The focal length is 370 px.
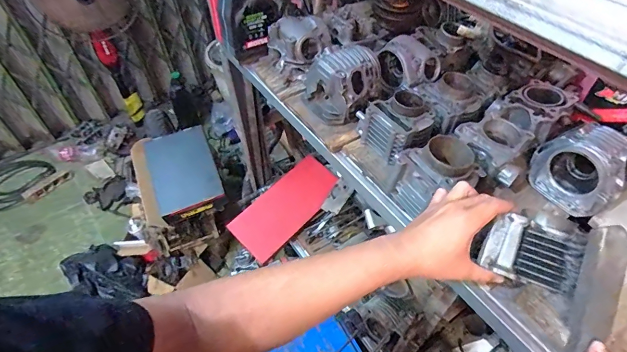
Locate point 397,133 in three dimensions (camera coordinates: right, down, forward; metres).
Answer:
(0.136, -0.069, 0.587)

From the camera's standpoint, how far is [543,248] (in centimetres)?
41.9

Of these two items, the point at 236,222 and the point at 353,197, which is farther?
the point at 236,222

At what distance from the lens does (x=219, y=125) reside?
2059mm

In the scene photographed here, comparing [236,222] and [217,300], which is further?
[236,222]

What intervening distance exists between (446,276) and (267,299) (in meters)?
0.197

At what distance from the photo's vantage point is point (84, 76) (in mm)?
2078

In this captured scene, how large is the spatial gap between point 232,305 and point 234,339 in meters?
0.032

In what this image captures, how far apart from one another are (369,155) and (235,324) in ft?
1.204

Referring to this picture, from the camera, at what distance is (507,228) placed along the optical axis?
427mm

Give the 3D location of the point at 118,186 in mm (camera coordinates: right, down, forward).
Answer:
(-929, 47, 1885)

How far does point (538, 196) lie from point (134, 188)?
1.394 m

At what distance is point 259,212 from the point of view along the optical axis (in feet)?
4.125

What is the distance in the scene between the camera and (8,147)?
6.992 feet

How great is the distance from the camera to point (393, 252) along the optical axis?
1.379 ft

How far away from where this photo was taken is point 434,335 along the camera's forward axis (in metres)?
0.985

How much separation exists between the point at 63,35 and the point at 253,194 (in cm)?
130.2

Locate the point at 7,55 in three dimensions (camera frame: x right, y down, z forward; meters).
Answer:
(-1.497, -0.596, 1.957)

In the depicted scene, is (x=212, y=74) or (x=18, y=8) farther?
(x=212, y=74)

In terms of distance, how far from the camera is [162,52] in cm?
220.6

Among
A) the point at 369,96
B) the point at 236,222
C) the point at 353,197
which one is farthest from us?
the point at 236,222

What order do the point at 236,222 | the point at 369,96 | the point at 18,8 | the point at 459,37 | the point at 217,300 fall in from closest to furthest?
the point at 217,300
the point at 369,96
the point at 459,37
the point at 236,222
the point at 18,8

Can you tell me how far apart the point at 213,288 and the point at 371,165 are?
0.340 m
